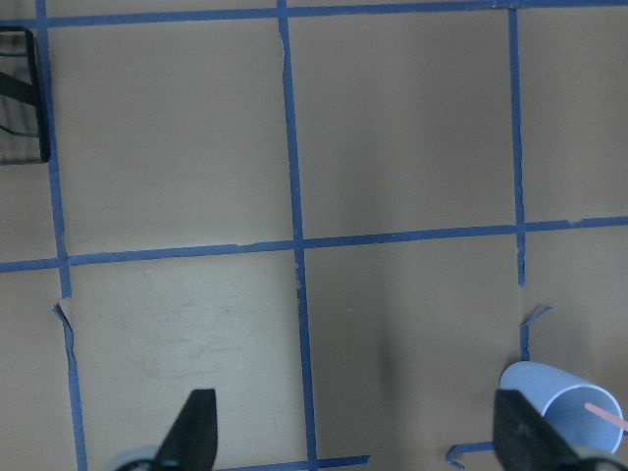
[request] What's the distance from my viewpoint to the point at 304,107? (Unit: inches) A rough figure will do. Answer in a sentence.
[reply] Relative to the camera, the point at 304,107 sits at a depth of 19 inches.
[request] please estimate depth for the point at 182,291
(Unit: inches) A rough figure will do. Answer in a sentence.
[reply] From the look of it, the point at 182,291 is 19 inches from the camera.
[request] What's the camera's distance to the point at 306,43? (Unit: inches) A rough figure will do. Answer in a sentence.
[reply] The point at 306,43 appears at a camera distance of 19 inches.
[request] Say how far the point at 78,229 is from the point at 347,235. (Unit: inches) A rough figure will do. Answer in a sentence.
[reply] As the crow flies, the point at 78,229 to the point at 347,235 is 11 inches.
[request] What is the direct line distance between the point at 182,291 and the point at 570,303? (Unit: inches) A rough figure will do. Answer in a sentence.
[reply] The point at 182,291 and the point at 570,303 sit about 17 inches from each other.
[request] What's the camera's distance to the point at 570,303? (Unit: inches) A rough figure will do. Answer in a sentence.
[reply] Relative to the camera, the point at 570,303 sits at a depth of 20 inches.
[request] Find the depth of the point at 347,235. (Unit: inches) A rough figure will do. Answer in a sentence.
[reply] From the look of it, the point at 347,235 is 19 inches from the camera.
